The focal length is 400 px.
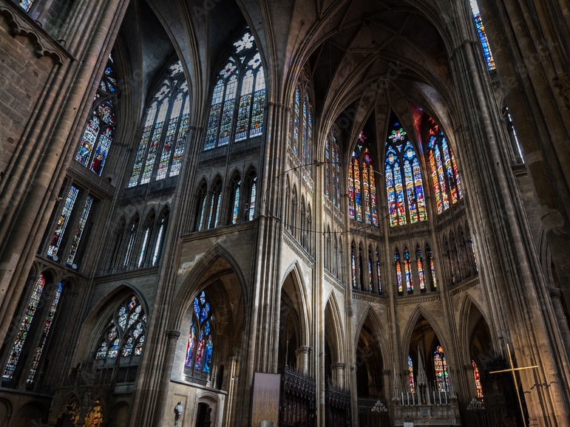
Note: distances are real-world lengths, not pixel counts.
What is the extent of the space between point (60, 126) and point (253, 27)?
45.1 feet

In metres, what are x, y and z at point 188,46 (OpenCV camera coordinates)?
(-4.89, -8.52, 21.04)

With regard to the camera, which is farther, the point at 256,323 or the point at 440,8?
the point at 440,8

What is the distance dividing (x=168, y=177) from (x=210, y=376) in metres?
9.49

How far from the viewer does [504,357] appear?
13.2m

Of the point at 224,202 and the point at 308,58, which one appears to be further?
the point at 308,58

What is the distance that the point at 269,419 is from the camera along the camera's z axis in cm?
1211

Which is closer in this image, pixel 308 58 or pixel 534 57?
pixel 534 57

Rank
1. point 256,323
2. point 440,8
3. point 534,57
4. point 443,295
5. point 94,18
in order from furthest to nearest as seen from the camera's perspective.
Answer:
point 443,295 > point 440,8 > point 256,323 > point 94,18 > point 534,57

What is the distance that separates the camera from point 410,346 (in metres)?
25.1

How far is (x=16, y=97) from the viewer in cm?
776

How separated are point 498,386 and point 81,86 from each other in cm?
1501

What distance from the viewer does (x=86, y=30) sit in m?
9.09

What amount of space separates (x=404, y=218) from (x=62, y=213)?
18.3 meters

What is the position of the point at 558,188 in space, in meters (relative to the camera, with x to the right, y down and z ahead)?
(3.51, -0.33, 4.94)

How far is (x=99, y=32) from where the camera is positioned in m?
9.33

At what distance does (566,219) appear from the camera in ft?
16.1

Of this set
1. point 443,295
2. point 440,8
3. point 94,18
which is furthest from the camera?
point 443,295

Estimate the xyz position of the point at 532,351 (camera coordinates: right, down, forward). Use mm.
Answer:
(6258, 3484, 9699)

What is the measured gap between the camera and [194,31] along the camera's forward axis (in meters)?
20.9

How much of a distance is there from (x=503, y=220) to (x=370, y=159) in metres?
16.5

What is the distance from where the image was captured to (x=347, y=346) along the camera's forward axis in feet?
65.5

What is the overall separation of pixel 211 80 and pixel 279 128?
622cm
